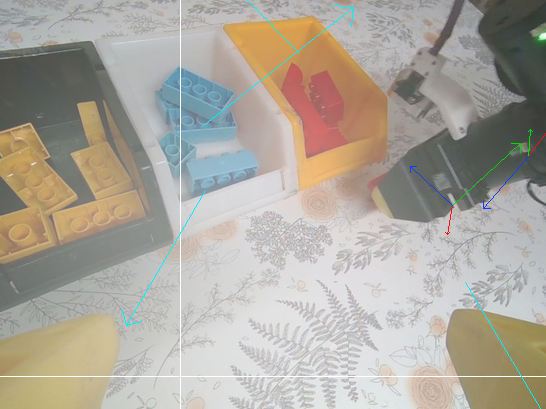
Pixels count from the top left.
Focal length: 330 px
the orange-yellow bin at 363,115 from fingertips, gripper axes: right by 0.092 metres / up by 0.002 metres / forward by 0.298 metres
